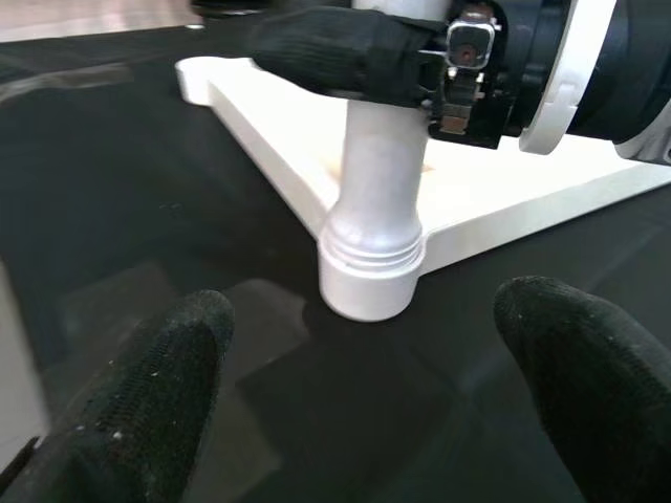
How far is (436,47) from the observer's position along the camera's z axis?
0.125 m

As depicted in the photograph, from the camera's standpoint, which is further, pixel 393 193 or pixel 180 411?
pixel 393 193

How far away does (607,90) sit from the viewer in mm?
122

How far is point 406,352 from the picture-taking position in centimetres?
22.6

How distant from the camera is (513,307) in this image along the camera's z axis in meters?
0.092

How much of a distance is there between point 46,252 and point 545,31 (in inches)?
11.27

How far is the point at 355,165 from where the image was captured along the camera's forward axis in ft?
0.624

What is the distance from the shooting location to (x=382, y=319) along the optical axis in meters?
0.238

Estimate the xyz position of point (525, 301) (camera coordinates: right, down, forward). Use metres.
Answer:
(0.039, 0.010, 0.090)

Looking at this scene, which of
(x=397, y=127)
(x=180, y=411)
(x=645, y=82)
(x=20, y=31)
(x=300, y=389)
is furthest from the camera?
(x=20, y=31)

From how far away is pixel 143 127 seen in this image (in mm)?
386

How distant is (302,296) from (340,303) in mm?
26

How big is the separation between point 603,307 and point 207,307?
0.252ft

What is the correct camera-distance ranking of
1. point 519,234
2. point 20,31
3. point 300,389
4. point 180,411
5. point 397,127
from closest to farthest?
point 180,411 < point 397,127 < point 300,389 < point 519,234 < point 20,31

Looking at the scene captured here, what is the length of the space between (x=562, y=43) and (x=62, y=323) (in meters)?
0.254

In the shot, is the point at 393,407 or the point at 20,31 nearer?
the point at 393,407

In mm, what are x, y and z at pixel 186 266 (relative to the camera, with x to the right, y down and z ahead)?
(-93, 9, 260)

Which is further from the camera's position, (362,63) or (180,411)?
(362,63)

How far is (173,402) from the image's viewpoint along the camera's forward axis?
0.228 ft

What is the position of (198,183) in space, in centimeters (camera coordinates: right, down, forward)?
(-10.6, -5.2, 32.2)

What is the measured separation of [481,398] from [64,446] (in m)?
0.190

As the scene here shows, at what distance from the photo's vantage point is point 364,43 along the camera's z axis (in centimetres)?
12.5
